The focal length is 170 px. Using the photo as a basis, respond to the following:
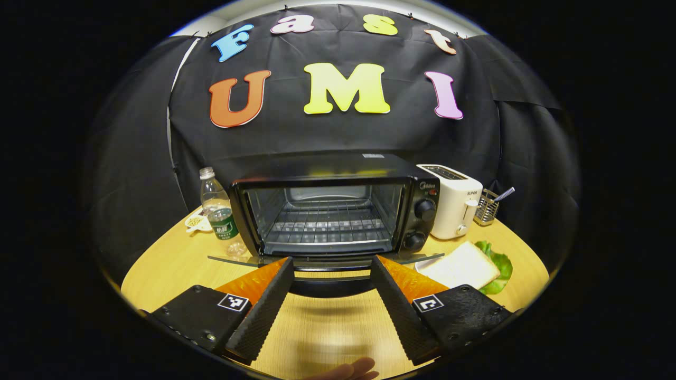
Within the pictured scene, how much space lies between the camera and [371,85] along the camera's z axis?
511 mm

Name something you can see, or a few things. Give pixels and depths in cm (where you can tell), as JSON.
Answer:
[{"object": "white two-slot toaster", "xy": [449, 200], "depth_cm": 28.8}, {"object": "light wooden worktop", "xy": [169, 258]}, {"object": "small white dish", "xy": [196, 222], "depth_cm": 38.3}, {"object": "small wire holder", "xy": [486, 207]}, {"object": "green label", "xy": [225, 227], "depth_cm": 27.2}, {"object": "glass door", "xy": [327, 211]}]

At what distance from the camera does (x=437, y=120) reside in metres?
0.54

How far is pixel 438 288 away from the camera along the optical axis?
0.08 meters

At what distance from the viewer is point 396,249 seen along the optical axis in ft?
0.88

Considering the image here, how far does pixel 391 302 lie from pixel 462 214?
311 mm

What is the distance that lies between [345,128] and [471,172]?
0.63 metres

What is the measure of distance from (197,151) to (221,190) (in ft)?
1.81

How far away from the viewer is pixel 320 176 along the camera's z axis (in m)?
0.22

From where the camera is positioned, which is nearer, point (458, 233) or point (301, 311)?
point (301, 311)

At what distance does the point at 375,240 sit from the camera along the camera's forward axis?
29.1 centimetres

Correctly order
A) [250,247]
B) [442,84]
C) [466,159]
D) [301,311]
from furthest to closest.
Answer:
[466,159] > [442,84] > [250,247] > [301,311]

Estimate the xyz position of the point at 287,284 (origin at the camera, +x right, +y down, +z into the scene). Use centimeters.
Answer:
(-4.1, 8.6, 11.9)

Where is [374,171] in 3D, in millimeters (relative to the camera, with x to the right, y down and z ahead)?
(58, -38, 243)

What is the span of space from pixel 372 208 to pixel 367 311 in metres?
0.27

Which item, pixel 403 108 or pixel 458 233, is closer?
pixel 458 233

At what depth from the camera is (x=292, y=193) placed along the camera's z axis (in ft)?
1.47

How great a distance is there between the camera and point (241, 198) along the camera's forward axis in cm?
22.4
